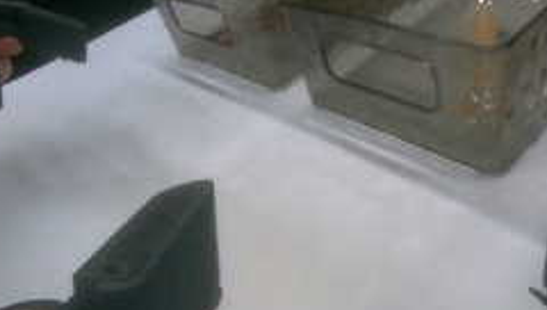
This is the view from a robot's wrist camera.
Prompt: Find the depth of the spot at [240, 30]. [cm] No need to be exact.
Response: The spot at [240, 30] sits about 36 cm away.

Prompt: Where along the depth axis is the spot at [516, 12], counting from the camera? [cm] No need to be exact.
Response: Somewhere near 36 cm.

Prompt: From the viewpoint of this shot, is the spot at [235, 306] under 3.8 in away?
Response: nope

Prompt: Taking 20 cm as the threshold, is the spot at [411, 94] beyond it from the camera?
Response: yep

